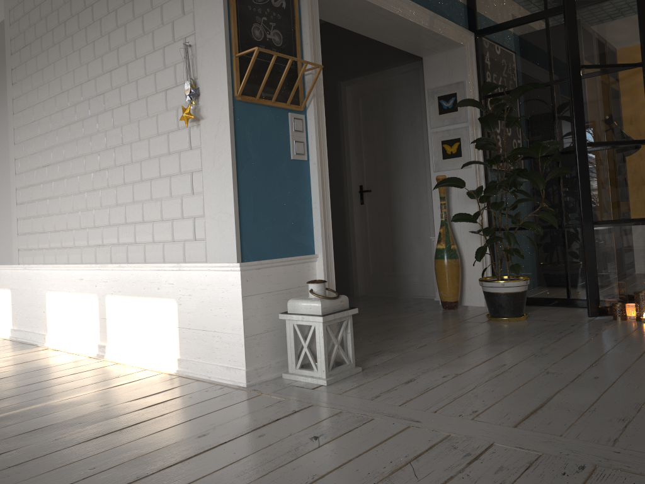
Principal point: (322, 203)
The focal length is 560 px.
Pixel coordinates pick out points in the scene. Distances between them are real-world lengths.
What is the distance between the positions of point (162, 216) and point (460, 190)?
270 centimetres

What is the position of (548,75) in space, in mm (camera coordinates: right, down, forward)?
(1820, -1033, 4480)

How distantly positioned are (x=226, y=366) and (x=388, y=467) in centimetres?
129

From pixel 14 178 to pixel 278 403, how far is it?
3.22 metres

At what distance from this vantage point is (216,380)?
9.21ft

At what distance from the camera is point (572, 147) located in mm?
4368

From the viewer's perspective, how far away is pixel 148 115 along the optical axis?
3.19 m

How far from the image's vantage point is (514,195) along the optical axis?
12.9 ft

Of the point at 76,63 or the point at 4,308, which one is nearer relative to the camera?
the point at 76,63

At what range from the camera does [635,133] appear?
396cm

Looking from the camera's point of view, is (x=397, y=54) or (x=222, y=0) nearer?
(x=222, y=0)

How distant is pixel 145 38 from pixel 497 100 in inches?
97.7

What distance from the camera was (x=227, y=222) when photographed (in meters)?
2.74

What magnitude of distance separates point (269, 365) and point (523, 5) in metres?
3.60

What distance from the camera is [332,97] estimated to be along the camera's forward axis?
607 centimetres

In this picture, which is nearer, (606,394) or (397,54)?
(606,394)

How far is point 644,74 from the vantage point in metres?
3.99

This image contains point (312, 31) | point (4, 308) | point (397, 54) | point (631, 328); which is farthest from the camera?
point (397, 54)

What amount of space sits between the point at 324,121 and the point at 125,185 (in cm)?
126

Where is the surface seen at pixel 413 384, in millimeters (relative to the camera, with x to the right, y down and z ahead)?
(417, 825, 2553)

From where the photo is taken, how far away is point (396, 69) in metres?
5.58

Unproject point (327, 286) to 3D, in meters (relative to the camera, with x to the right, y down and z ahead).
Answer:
(0.03, 0.46, 3.13)

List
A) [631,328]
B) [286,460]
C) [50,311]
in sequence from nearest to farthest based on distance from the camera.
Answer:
[286,460], [631,328], [50,311]
